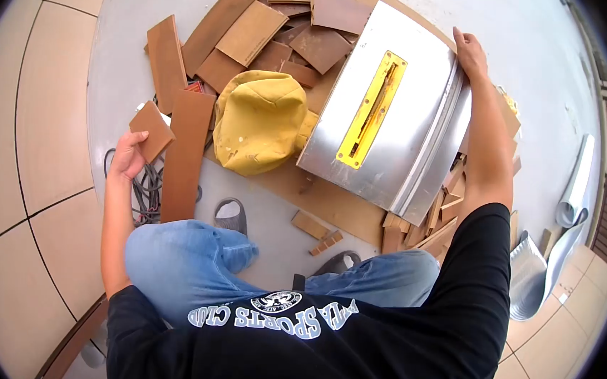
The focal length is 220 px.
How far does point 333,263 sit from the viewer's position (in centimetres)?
76.5

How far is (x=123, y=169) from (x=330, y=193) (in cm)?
58.2

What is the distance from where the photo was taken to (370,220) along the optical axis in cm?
73.0

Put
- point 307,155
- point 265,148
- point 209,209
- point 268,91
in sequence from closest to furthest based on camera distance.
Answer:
point 307,155 → point 268,91 → point 265,148 → point 209,209

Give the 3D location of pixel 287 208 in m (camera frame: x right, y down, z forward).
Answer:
(-0.051, 0.061, 0.720)

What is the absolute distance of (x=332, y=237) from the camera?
0.742 metres

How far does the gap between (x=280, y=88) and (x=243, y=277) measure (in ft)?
2.218

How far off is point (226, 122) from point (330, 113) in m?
0.304

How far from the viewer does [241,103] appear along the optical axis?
519mm

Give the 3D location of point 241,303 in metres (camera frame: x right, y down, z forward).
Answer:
(-0.094, 0.175, 0.299)

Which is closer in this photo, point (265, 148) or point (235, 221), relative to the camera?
point (265, 148)

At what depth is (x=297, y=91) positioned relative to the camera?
46.7 cm

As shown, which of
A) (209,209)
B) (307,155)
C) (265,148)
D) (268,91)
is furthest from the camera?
(209,209)

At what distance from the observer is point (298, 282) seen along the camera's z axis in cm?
49.1

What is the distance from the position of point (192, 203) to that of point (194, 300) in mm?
418

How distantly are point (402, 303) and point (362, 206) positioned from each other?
1.227 feet

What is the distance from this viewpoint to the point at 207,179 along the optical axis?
697 millimetres

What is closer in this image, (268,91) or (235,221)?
(268,91)

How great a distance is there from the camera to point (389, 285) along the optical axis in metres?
0.417

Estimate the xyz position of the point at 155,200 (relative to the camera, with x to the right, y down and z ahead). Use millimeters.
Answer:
(-545, 39, 685)

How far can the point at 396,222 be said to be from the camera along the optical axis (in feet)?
2.379

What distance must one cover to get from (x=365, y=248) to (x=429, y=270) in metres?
0.381
